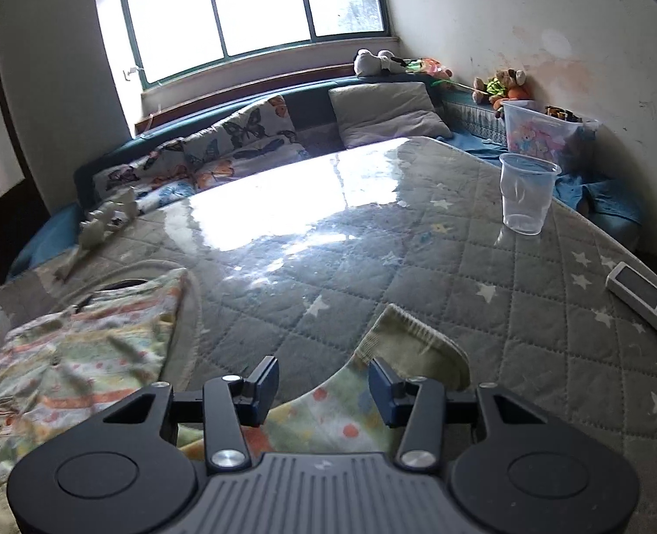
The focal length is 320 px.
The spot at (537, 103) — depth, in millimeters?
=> 1220
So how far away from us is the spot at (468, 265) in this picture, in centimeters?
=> 28
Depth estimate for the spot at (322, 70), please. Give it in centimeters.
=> 189
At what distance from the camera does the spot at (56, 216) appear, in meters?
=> 1.30
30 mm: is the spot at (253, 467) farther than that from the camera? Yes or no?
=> yes
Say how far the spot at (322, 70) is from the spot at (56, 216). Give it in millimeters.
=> 1872
